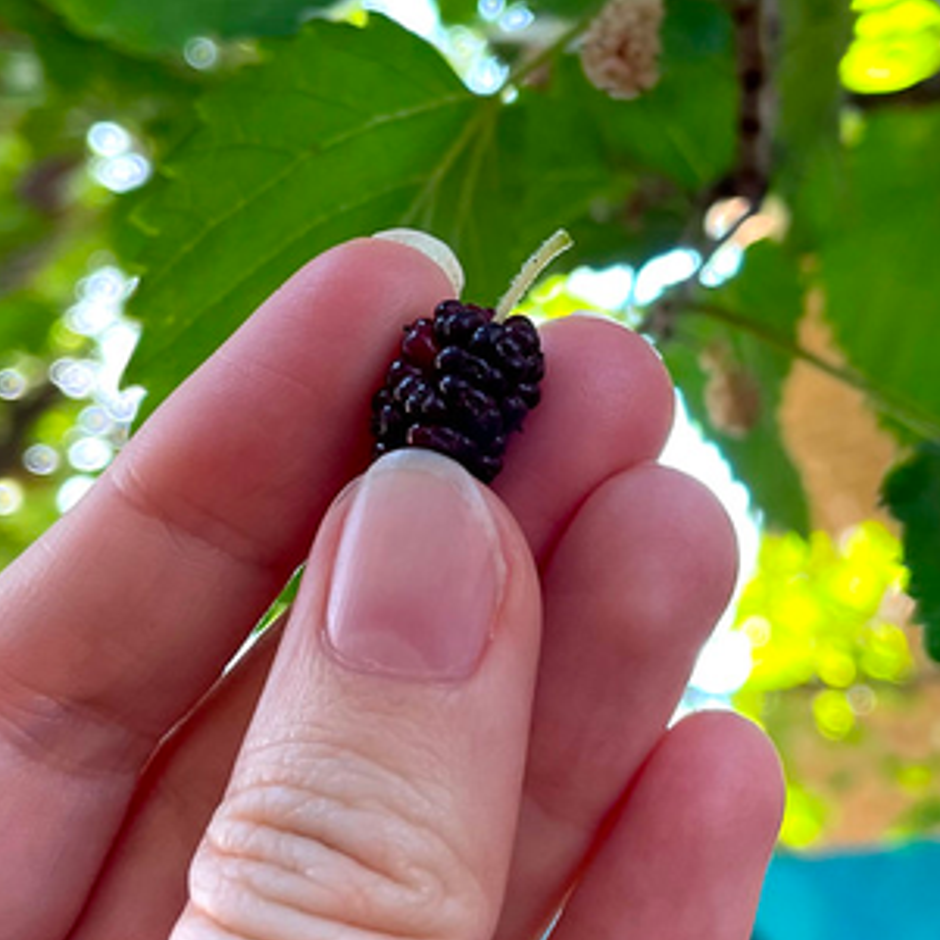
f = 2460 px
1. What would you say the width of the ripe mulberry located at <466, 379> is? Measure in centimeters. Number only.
1
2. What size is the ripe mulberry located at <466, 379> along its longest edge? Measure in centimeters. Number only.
2
